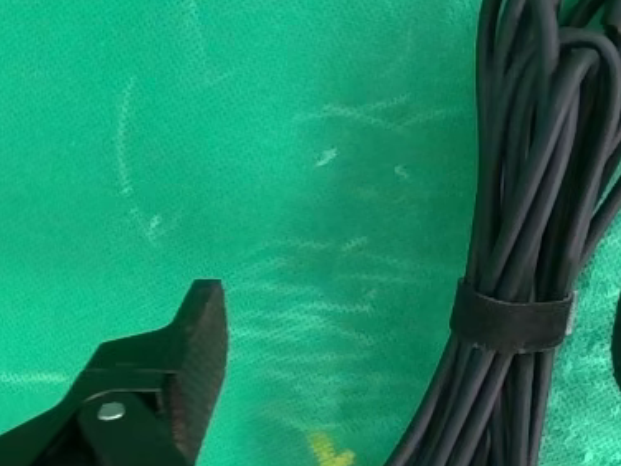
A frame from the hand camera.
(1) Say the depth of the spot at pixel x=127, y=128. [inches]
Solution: 7.2 inches
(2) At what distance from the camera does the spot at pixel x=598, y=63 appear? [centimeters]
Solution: 14.2 centimeters
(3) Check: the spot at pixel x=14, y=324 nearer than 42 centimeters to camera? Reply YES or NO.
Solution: YES
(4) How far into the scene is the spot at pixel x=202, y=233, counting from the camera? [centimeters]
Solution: 18.4 centimeters
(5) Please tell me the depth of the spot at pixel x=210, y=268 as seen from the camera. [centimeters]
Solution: 18.5 centimeters
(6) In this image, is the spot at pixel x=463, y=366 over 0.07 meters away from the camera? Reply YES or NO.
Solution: YES
